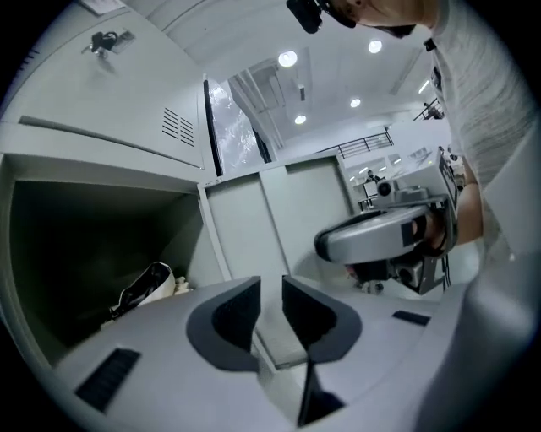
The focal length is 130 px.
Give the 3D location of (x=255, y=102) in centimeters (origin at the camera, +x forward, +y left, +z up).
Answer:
(250.1, 39.1, 282.3)

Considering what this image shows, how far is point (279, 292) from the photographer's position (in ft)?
0.65

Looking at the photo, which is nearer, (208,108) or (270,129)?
(208,108)

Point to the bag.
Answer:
(149, 287)

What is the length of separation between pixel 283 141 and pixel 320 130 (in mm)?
1413

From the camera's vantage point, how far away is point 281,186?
19.8 cm

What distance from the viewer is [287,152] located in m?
4.23

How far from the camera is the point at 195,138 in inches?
7.57

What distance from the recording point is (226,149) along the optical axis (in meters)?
0.34

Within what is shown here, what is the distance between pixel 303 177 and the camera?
8.16 inches

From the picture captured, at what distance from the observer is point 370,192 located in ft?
8.89

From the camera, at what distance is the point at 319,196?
20.8 cm

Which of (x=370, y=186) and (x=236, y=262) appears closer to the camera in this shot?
(x=236, y=262)

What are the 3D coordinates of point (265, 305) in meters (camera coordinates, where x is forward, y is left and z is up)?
(0.197, 0.012, -0.157)

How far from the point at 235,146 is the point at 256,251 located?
0.37 metres

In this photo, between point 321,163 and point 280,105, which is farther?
point 280,105

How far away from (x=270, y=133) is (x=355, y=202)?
14.336 feet

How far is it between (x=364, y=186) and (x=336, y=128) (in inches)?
102.93
